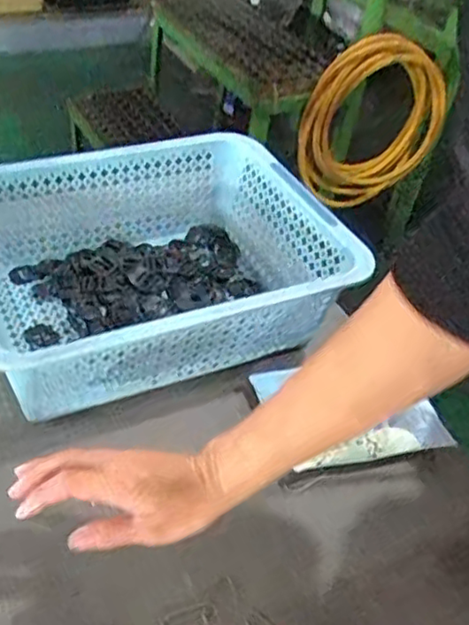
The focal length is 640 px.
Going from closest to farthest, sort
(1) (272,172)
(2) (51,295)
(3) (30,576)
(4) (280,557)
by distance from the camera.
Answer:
(3) (30,576) → (4) (280,557) → (2) (51,295) → (1) (272,172)

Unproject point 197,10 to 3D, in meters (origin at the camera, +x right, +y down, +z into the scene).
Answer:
(-0.143, -1.103, 2.449)

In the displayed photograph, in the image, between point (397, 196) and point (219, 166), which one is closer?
point (219, 166)

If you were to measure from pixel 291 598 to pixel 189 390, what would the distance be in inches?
8.87

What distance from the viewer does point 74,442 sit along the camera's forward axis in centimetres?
57.7

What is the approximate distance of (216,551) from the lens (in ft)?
1.682

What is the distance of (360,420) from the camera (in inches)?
16.84

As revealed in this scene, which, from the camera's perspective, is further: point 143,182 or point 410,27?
point 410,27

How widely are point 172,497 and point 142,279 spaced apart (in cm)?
37.1

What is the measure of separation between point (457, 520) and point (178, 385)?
11.08 inches

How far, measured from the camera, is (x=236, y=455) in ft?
1.429

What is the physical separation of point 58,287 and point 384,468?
40.4 cm

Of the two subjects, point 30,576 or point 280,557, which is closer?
point 30,576

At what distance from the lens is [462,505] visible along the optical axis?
0.581 metres

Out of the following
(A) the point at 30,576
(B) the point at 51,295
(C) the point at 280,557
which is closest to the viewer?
(A) the point at 30,576

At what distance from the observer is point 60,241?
75.9 cm

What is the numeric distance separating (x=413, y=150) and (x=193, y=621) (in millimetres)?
1540

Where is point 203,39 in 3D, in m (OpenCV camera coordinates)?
(-0.121, -0.984, 2.414)

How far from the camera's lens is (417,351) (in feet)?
1.347

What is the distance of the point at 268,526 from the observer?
53.9cm

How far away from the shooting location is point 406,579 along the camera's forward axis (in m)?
0.526

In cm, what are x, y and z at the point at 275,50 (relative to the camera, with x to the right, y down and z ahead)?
(16.0, -106.8, 276.2)

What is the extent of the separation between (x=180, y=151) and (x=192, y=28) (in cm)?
184.6
